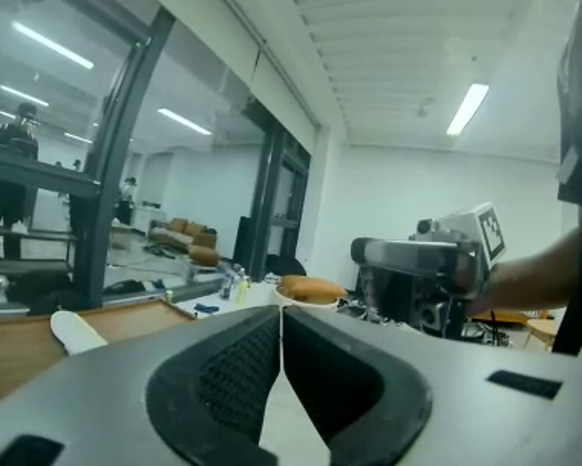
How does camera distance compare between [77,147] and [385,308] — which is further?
[77,147]

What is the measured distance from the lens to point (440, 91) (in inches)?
87.45

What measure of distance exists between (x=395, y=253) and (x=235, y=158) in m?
2.163

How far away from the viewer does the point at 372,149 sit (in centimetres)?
379.5

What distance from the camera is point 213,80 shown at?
1.555 m

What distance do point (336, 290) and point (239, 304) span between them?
85.3 centimetres

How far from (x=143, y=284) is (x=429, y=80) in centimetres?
346.7

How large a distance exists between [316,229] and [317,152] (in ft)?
3.734

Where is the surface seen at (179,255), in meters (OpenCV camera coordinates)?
(-0.905, 0.201, 1.780)

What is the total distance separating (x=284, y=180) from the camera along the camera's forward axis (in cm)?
285.3

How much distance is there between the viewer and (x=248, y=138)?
2.242 metres

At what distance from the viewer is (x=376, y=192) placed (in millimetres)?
3745

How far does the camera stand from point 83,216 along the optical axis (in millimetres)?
884

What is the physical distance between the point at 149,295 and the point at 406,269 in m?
1.678

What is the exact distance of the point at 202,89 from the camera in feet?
4.919

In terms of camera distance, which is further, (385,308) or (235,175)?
(235,175)

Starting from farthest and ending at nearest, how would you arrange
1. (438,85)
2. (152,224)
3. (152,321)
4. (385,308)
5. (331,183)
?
1. (331,183)
2. (438,85)
3. (152,224)
4. (152,321)
5. (385,308)

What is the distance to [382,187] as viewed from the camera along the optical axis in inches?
146.60

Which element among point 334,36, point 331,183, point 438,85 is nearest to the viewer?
point 334,36

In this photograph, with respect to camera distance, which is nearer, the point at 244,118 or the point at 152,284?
the point at 152,284

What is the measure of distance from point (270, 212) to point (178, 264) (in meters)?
1.121

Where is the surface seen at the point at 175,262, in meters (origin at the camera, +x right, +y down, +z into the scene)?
(-0.935, 0.264, 1.759)

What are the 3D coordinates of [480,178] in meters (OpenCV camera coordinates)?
(3.181, -0.794, 3.223)
